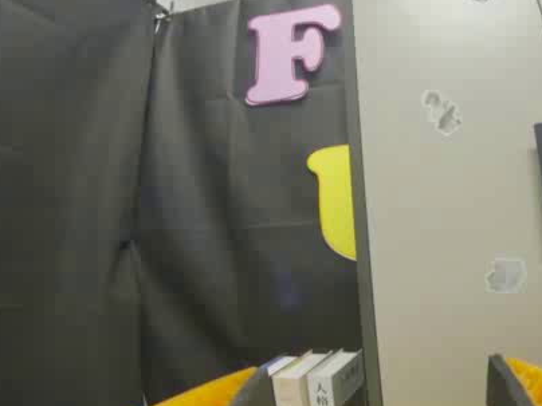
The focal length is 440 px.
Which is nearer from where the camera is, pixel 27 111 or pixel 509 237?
pixel 509 237

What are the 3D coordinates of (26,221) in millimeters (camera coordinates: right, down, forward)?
(-583, 66, 898)

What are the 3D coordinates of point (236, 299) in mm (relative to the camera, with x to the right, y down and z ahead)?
(-97, 287, 1106)

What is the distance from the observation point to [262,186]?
1121 mm

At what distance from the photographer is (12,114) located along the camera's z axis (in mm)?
883

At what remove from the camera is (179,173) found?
1200 mm

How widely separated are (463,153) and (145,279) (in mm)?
992

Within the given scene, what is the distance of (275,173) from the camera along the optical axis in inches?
43.85

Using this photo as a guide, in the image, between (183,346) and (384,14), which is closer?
(384,14)

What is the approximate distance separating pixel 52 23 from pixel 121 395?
113.3cm

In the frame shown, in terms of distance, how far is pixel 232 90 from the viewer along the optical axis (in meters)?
1.201

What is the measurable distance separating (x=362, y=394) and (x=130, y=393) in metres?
0.681

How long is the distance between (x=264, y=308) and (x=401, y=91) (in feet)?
2.514

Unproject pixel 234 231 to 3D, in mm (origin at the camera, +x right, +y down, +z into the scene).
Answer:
(-99, 85, 1128)

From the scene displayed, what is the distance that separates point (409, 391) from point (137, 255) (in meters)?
0.935

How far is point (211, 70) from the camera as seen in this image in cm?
124.2

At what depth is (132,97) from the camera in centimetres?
124.5

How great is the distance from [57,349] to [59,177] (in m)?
0.470

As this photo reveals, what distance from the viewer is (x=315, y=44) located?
1.140m

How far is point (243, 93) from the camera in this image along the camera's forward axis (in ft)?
3.904

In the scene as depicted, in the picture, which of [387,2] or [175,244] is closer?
[387,2]
